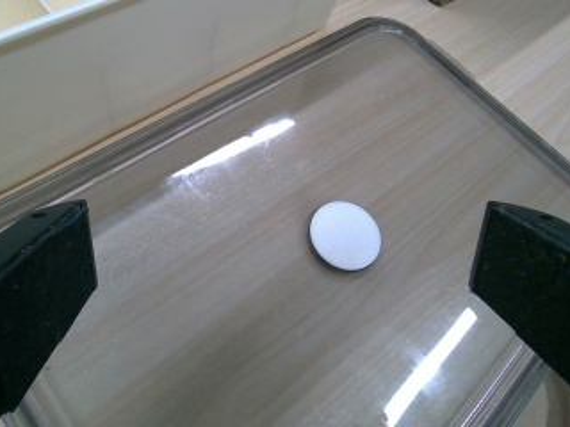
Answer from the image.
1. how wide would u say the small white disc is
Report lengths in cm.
3.5 cm
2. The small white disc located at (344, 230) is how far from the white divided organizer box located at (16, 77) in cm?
14.6 cm
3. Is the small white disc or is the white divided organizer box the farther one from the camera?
The small white disc
